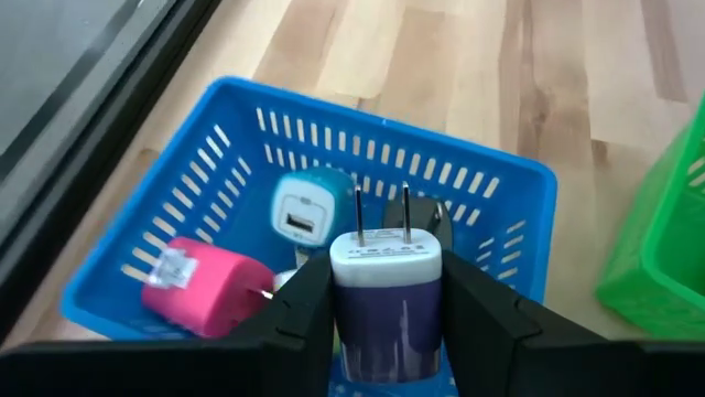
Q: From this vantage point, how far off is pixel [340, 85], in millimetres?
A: Somewhere near 234 millimetres.
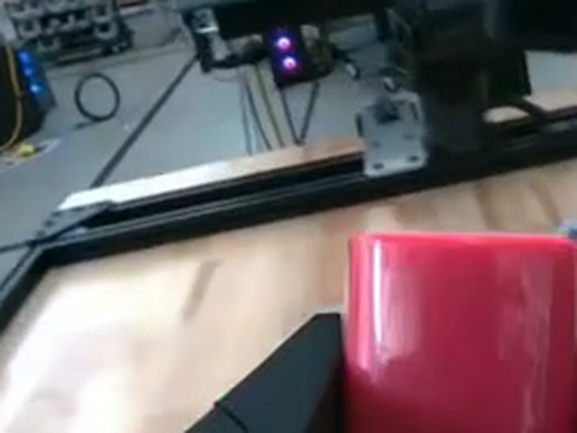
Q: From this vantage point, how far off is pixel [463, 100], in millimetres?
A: Somewhere near 584 millimetres.
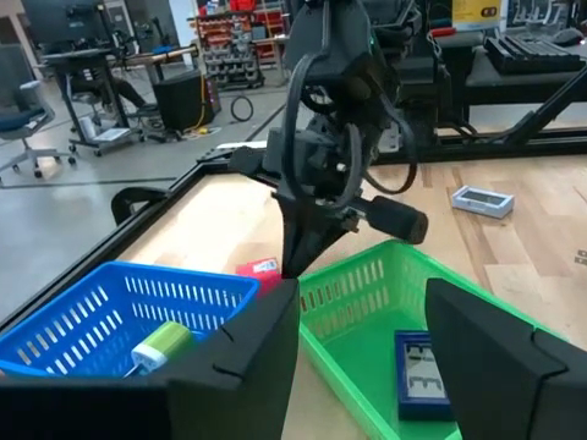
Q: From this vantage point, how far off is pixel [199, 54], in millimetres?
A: Somewhere near 4848 millimetres.
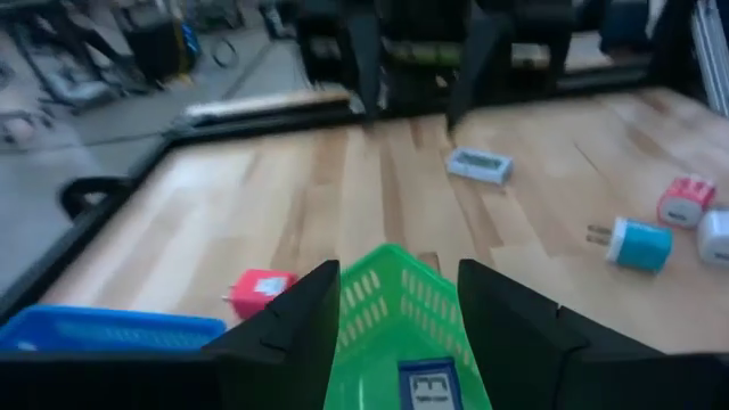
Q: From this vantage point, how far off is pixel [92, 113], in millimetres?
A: Somewhere near 3512 millimetres.
